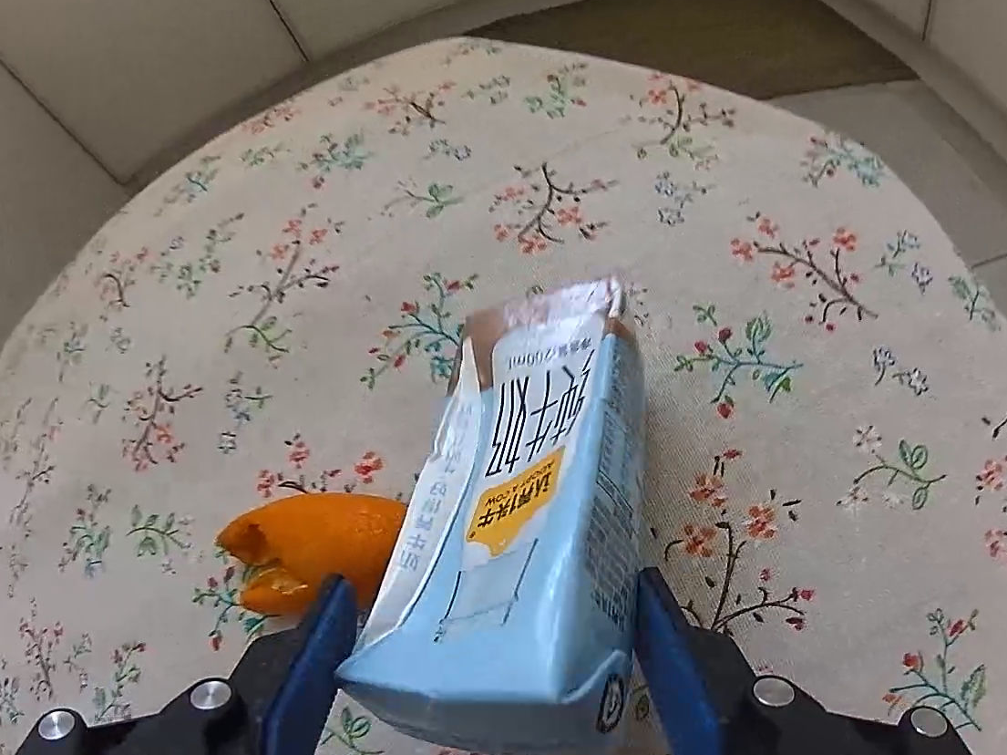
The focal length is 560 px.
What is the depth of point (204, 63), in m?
0.628
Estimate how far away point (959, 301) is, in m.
0.153
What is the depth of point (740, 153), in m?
0.206
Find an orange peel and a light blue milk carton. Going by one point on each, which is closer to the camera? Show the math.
Orange peel: pixel (312, 539), depth ≈ 16.8 cm
Light blue milk carton: pixel (531, 534), depth ≈ 10.4 cm
Depths: 10.4 < 16.8
Closer: light blue milk carton
